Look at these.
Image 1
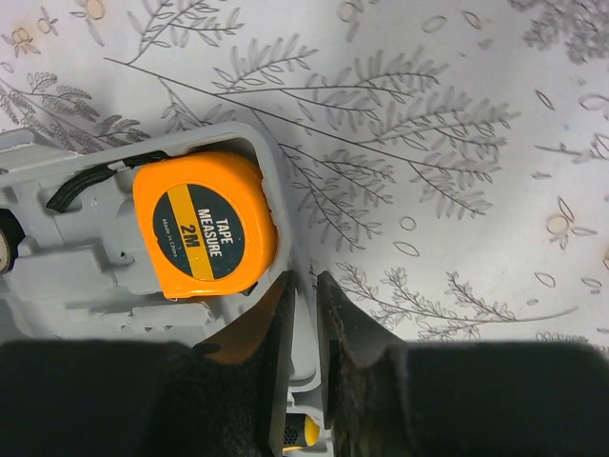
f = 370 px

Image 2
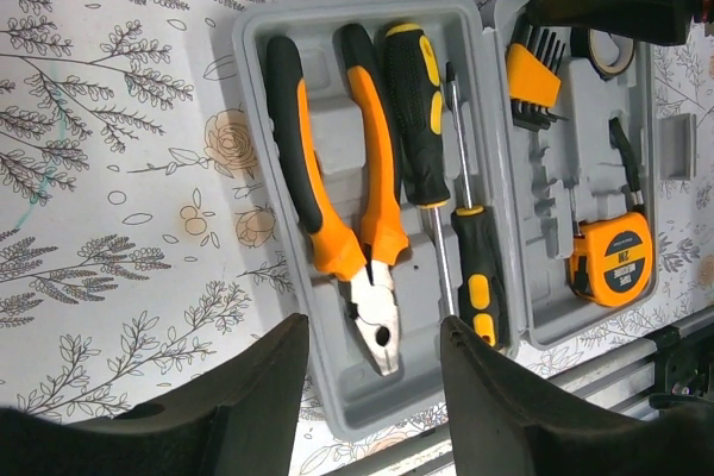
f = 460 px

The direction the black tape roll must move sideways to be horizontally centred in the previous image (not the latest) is right.
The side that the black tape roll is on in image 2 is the right.
